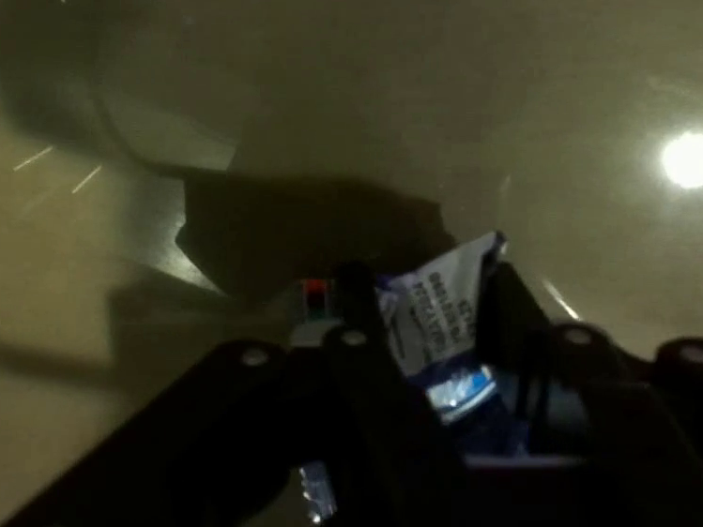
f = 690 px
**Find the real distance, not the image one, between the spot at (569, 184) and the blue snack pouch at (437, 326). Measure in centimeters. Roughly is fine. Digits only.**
5

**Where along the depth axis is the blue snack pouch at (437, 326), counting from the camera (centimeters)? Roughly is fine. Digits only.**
16

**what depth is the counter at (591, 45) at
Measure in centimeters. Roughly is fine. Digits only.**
17

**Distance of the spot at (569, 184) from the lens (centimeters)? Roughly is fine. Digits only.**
18

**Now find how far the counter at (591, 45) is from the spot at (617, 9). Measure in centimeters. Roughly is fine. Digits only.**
1

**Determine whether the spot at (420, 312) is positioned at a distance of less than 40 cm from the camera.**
Yep.

